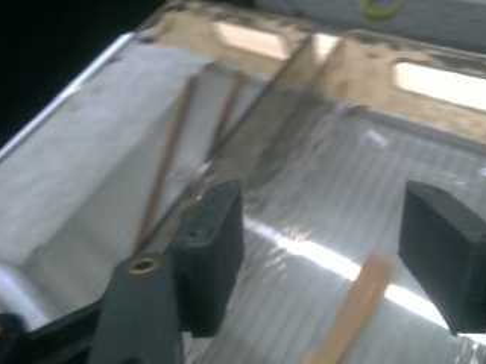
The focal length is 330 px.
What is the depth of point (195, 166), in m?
0.291
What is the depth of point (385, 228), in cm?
23.1
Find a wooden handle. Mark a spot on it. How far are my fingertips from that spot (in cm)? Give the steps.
Where the fingertips would meet: pixel (319, 201), depth: about 11.2 cm
Wooden handle: pixel (369, 284), depth: about 21.3 cm
Forward = object depth - fingertip depth = 21.3 - 11.2 = 10.1 cm
Right of the fingertips: about 4.1 cm
Down from the fingertips: about 6.0 cm
Total distance = sqrt(forward^2 + right^2 + down^2) = sqrt(10.1^2 + 4.1^2 + 6.0^2) = 12.4 cm
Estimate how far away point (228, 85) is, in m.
0.334
